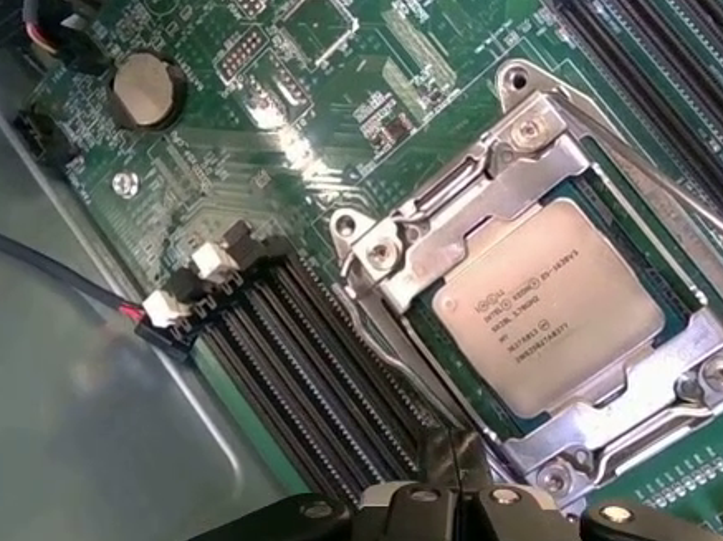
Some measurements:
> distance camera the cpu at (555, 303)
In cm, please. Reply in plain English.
14.8 cm from the camera.
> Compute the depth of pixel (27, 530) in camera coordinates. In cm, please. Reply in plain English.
Around 12.8 cm.
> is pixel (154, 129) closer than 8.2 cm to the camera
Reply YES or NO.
NO
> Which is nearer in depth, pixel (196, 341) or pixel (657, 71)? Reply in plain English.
The nearer one is pixel (657, 71).
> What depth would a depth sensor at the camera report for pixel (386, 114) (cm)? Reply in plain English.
The camera is 16.6 cm from pixel (386, 114).
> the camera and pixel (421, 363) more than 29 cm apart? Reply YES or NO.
NO
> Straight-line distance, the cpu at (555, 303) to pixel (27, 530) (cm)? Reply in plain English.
They're about 11.9 cm apart.
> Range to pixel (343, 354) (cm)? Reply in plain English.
17.4 cm, roughly.
